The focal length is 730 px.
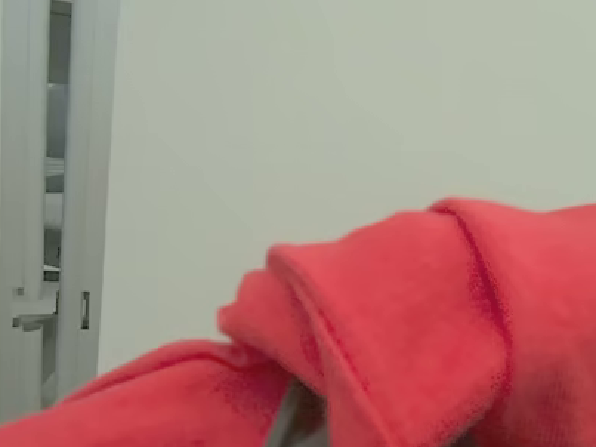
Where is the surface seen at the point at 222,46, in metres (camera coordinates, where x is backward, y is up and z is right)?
(-0.633, 0.149, -0.062)

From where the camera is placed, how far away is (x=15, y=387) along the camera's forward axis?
24.66 inches

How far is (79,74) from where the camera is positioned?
60.5cm

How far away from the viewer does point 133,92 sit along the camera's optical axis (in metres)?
0.62

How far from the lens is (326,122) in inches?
26.67

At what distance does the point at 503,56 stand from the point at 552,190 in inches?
6.18

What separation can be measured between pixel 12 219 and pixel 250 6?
265 millimetres

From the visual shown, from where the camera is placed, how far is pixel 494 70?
0.73 metres

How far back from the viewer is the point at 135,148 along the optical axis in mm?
628

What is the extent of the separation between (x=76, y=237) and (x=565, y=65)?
1.696 ft

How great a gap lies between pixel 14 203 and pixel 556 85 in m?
0.54

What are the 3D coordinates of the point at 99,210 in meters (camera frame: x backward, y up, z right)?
(-0.628, 0.009, -0.166)

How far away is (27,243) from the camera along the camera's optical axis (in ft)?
2.02

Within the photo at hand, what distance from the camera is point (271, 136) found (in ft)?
2.17

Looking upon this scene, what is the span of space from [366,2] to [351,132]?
0.381 ft

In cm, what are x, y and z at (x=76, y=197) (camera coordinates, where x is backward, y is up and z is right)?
(-62.2, 2.0, -18.4)

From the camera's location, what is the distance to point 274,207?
676 millimetres
